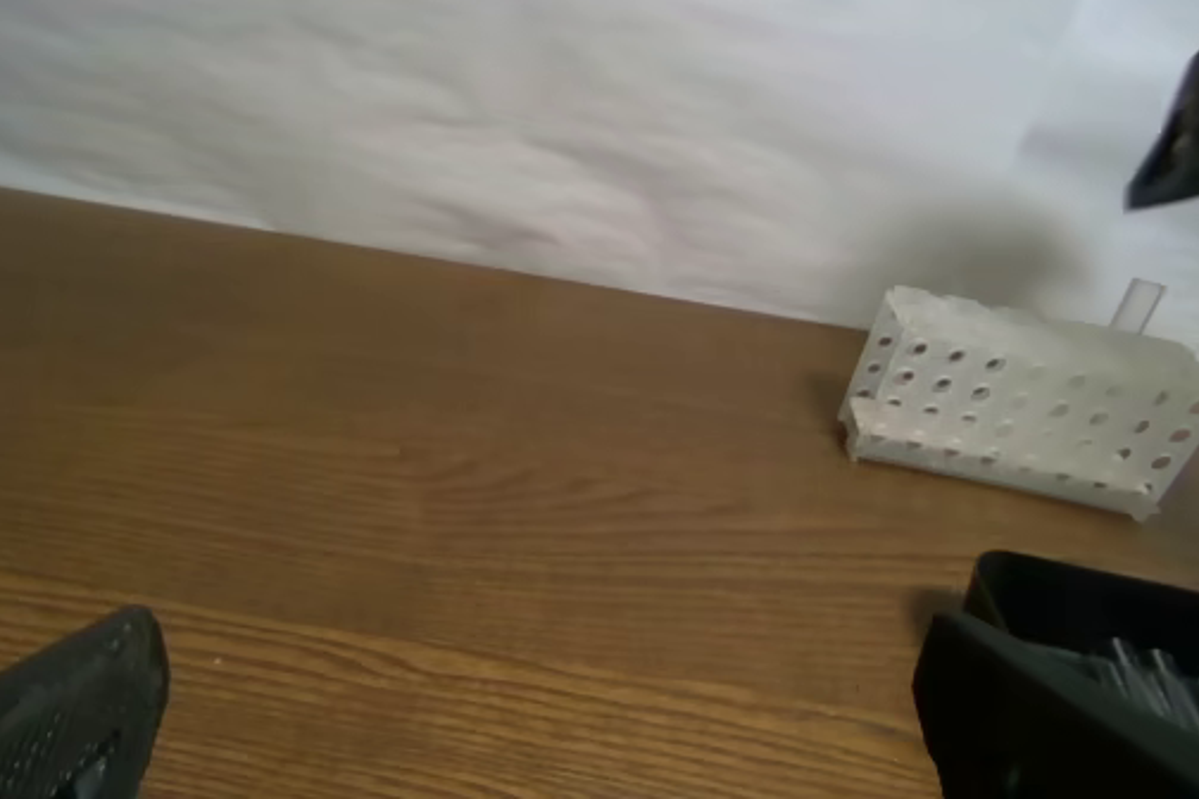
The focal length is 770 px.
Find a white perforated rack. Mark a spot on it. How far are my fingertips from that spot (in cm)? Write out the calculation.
Where the fingertips would meet: pixel (537, 658), depth ≈ 9.6 cm
White perforated rack: pixel (1057, 407), depth ≈ 45.0 cm
Ahead = object depth - fingertip depth = 45.0 - 9.6 = 35.4 cm
Right of the fingertips ≈ 30.7 cm
Down from the fingertips ≈ -1.5 cm
Total distance = sqrt(ahead^2 + right^2 + down^2) = sqrt(35.4^2 + 30.7^2 + (-1.5)^2) = 46.9 cm
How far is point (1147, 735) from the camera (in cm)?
6.6
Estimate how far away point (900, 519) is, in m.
0.421
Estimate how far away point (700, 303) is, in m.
0.634
